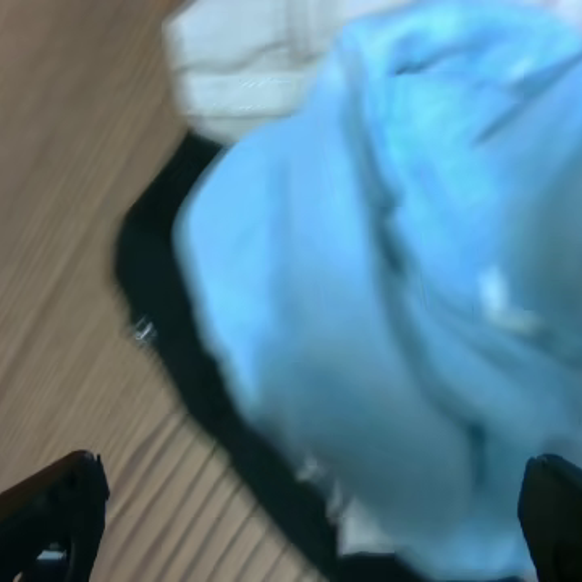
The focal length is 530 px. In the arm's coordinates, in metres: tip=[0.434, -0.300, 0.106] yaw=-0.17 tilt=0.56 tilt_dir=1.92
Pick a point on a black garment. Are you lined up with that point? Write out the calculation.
Black garment: pixel (149, 280)
Spot straight below the gripper: (380, 413)
Gap right in the image: about -0.096 m
Gap up in the image: about 0.043 m
Image right, in the arm's axes = (cos(yaw), sin(yaw)) = (cos(-0.17), sin(-0.17)) = (0.986, -0.169)
Image up, in the arm's axes = (-sin(yaw), cos(yaw)) = (0.169, 0.986)
Move = gap right * image right + gap up * image up = -0.096 * (0.986, -0.169) + 0.043 * (0.169, 0.986) = (-0.087, 0.059) m
New position = tip + move = (0.434, -0.300) + (-0.087, 0.059) = (0.347, -0.241) m
Length of the move = sqrt((-0.087)^2 + 0.059^2) = 0.105 m
Lined up (within 0.02 m)? 0.105 >= 0.02, so no
